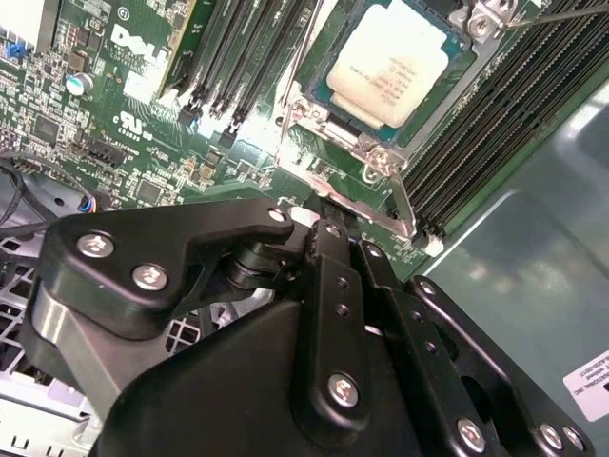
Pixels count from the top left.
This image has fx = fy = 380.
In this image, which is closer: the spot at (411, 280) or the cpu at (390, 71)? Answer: The spot at (411, 280)
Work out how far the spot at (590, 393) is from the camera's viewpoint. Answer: About 4.9 in
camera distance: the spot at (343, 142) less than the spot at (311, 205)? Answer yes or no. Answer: No
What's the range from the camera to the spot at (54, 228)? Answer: About 2.7 in
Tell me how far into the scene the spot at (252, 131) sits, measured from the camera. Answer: About 7.6 in
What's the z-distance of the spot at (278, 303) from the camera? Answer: About 3.4 in
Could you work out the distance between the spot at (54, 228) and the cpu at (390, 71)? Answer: About 5.8 in
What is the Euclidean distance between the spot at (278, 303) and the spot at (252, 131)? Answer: About 5.0 in
